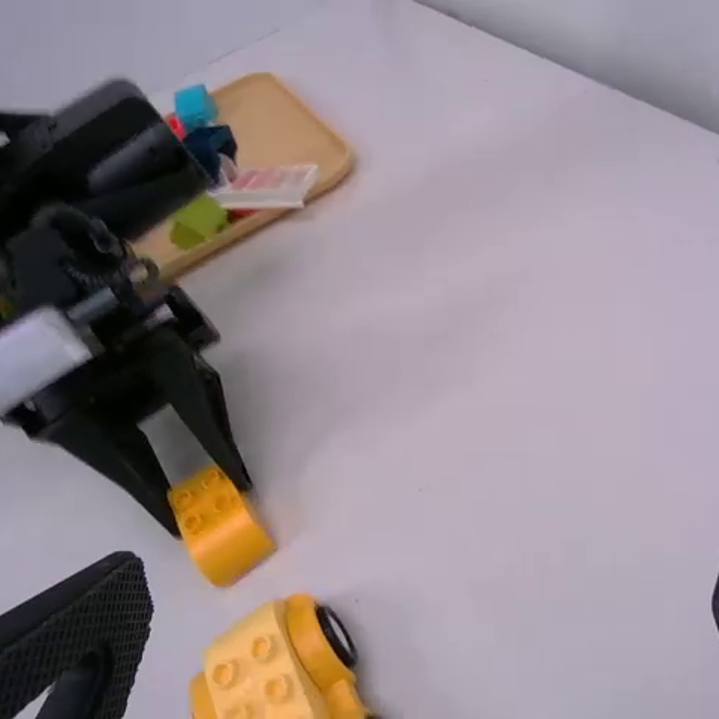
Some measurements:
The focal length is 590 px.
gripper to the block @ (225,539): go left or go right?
From what I can see, left.

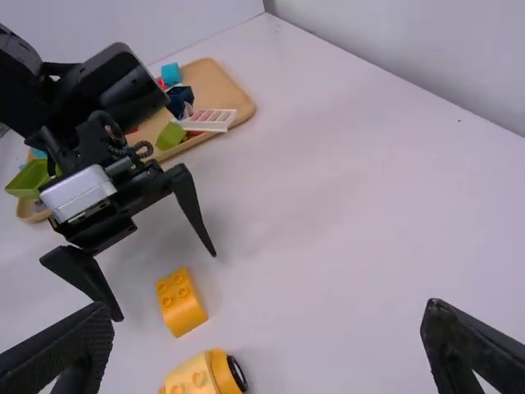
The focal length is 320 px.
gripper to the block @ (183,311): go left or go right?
From what I can see, left.

